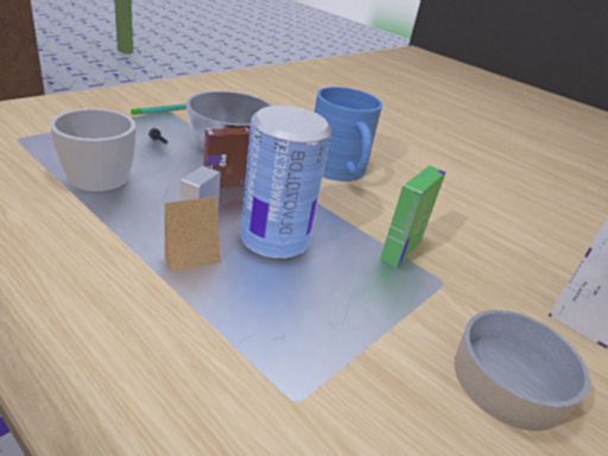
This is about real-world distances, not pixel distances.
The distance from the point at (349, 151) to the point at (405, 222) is 16.0cm.
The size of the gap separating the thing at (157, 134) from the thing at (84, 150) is 6.6cm.
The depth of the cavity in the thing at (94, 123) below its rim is 5.3cm.
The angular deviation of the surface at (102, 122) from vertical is 4°.
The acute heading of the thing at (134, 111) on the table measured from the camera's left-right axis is 37°.
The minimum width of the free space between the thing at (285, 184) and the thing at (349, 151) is 10.2cm.
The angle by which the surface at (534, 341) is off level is 86°.
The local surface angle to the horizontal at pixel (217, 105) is 76°.
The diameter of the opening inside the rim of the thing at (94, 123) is 6.9cm.
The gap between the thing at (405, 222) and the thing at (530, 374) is 9.3cm.
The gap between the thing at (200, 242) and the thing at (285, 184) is 2.7cm.
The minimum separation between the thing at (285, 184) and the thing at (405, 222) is 6.9cm.
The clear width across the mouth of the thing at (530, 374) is 8.0cm.
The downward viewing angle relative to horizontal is 34°.
